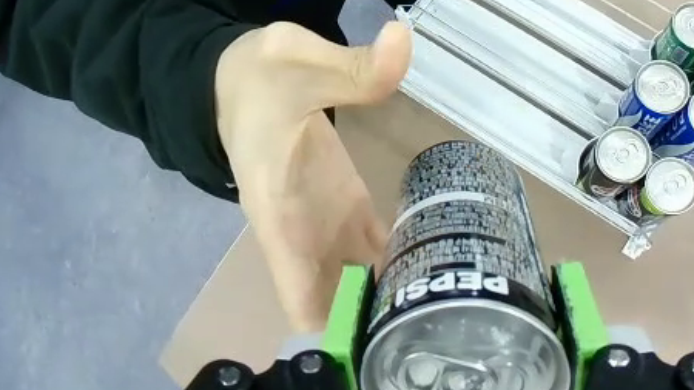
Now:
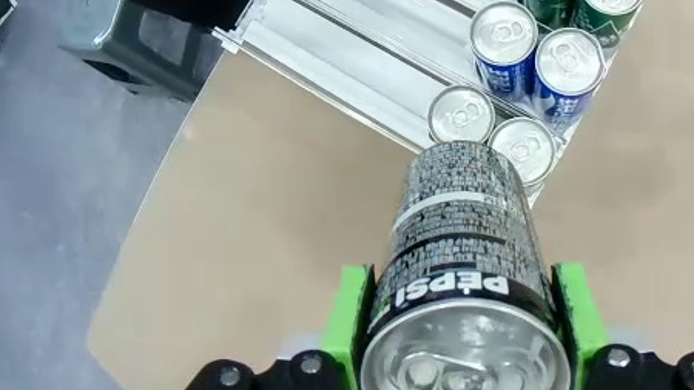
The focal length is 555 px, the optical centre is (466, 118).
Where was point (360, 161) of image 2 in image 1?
hidden
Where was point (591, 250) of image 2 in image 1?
[691, 282]
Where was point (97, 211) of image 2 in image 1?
[111, 233]
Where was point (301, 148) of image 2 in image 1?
hidden
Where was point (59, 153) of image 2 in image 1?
[75, 168]
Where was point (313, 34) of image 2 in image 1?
[451, 74]
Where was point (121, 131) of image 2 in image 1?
[145, 155]
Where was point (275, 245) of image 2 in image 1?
hidden
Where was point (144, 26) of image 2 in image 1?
hidden
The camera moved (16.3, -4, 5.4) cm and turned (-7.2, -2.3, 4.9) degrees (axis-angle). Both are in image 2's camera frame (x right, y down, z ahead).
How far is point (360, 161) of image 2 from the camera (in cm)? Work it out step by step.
Same point in image 1: hidden, so can't triangulate
Estimated depth ≈ 55.0 cm
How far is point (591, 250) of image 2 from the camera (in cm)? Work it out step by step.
Same point in image 1: (691, 282)
Lens distortion: too large to triangulate
Estimated depth ≈ 51.4 cm
